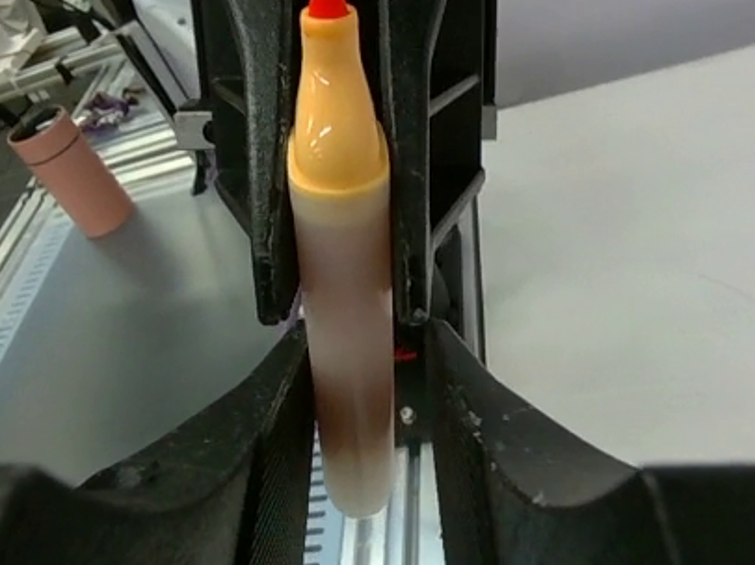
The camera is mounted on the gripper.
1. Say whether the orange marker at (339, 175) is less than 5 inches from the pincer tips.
yes
